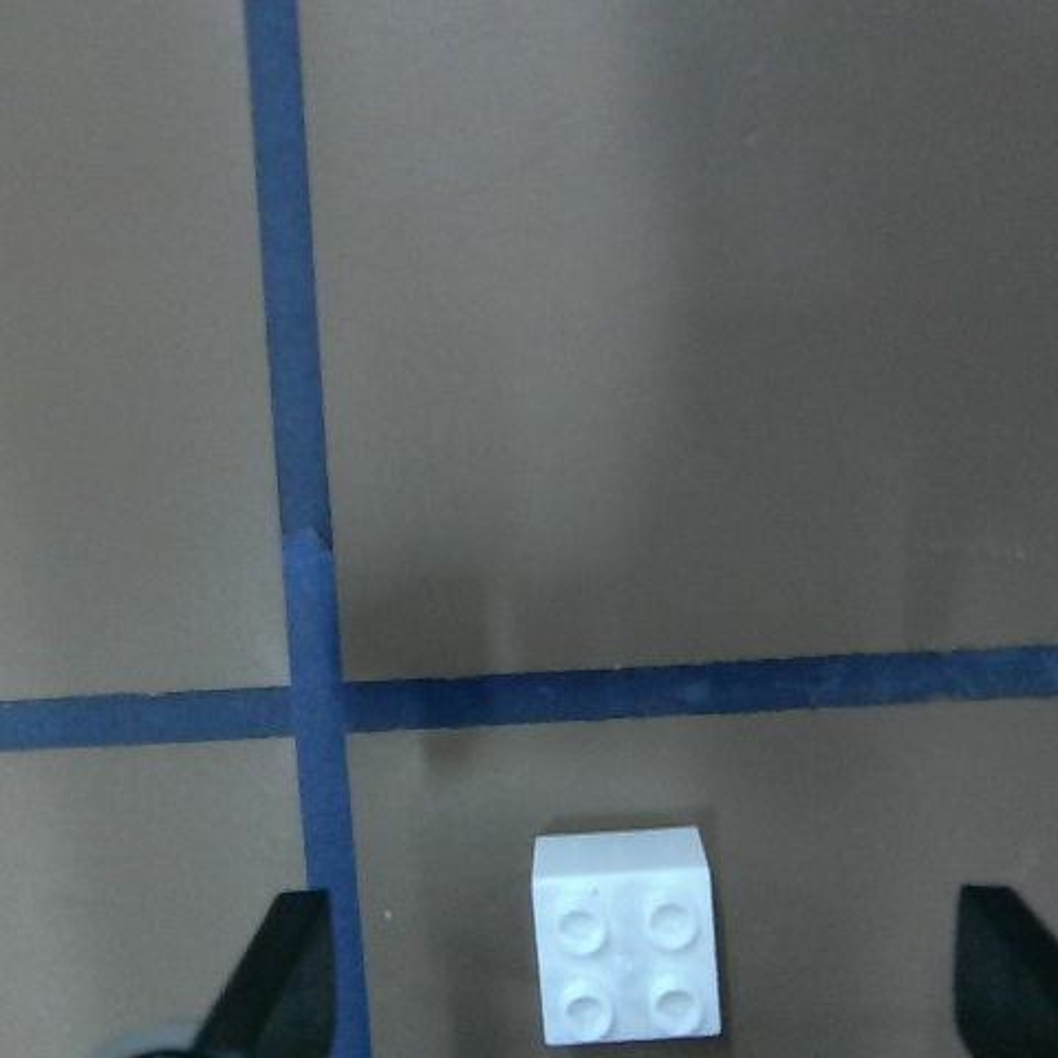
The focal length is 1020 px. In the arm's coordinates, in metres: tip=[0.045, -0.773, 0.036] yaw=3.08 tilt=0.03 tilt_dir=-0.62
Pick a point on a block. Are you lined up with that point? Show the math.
Block: at (624, 920)
Spot straight below the gripper: (639, 815)
Offset right in the picture ~ -0.003 m
Offset up in the picture ~ -0.015 m
Picture right, in the arm's axes = (cos(yaw), sin(yaw)) = (cos(3.08), sin(3.08)) = (-0.998, 0.062)
Picture up, in the arm's axes = (-sin(yaw), cos(yaw)) = (-0.062, -0.998)
Move = offset right * picture right + offset up * picture up = -0.003 * (-0.998, 0.062) + (-0.015) * (-0.062, -0.998) = (0.004, 0.015) m
Goal = tip + move = (0.045, -0.773) + (0.004, 0.015) = (0.049, -0.758) m
Distance to move = sqrt(0.004**2 + 0.015**2) = 0.016 m
Lined up (within 0.02 m)? 0.016 < 0.02, so yes
